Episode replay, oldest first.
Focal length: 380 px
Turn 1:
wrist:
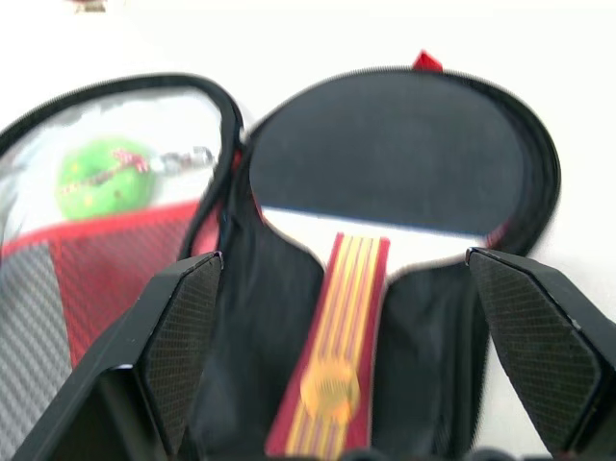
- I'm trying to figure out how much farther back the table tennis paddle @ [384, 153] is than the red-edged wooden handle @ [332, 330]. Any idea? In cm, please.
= 6.0
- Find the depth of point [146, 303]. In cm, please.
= 7.0
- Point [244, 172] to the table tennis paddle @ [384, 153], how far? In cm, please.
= 8.1
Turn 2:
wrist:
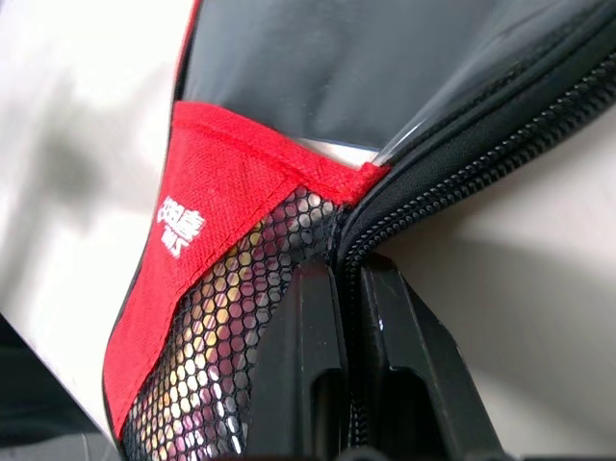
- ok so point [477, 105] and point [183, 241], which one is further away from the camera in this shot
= point [183, 241]
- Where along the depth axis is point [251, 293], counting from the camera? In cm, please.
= 10.5
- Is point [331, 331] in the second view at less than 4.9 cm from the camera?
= No
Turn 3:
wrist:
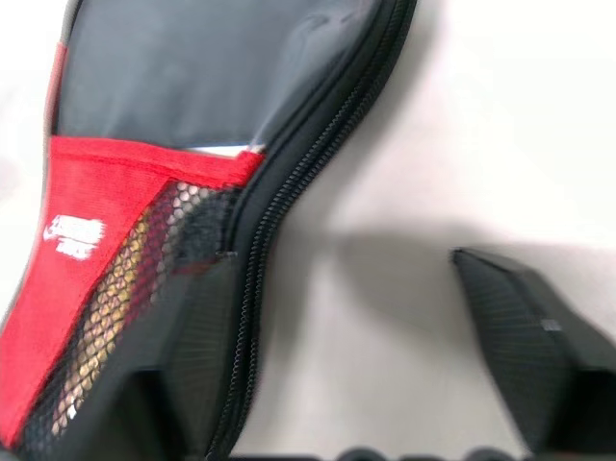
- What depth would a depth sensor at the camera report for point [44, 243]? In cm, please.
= 15.5
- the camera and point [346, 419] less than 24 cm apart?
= Yes
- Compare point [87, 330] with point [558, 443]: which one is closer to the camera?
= point [558, 443]
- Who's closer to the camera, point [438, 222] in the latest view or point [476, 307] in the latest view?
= point [476, 307] in the latest view
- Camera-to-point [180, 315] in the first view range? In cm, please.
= 7.4
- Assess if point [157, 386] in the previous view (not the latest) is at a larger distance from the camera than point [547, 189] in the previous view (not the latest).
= Yes
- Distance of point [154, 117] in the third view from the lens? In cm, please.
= 15.8
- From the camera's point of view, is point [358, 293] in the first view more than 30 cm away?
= No
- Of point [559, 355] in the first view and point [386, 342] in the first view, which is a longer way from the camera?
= point [386, 342] in the first view
